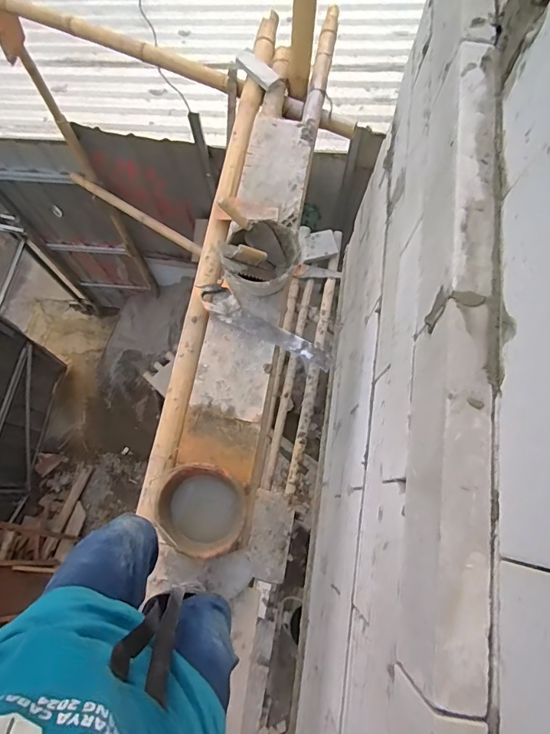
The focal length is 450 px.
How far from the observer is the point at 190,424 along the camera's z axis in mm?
1407

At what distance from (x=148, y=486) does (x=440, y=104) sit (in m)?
1.283

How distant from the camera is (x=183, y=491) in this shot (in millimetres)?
1215

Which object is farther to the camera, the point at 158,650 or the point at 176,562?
the point at 176,562

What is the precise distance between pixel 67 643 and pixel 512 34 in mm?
1191

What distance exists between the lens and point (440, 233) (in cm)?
85.1

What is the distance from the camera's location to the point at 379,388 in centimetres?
123.9

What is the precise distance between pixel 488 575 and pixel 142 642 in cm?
47.2

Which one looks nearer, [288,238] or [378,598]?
[378,598]

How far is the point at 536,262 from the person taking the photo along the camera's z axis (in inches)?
25.54

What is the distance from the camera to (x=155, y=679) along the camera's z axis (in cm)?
50.0

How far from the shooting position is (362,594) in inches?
41.98

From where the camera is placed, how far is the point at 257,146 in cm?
166.3

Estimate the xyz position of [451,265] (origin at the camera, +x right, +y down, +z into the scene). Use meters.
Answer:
(0.306, -0.176, 0.776)

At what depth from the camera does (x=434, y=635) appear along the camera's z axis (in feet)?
2.069

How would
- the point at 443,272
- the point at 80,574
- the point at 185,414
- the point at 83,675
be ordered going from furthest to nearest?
1. the point at 185,414
2. the point at 443,272
3. the point at 80,574
4. the point at 83,675

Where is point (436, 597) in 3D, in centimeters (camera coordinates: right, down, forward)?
(22.9, 32.7, 64.6)

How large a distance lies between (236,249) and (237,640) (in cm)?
112.0

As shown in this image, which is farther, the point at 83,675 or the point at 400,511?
the point at 400,511

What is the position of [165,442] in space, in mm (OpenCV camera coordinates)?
(-350, 237, 1425)

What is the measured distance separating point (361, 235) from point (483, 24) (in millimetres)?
1181

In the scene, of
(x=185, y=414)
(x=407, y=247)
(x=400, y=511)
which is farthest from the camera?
(x=185, y=414)

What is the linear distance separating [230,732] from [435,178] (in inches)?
55.23
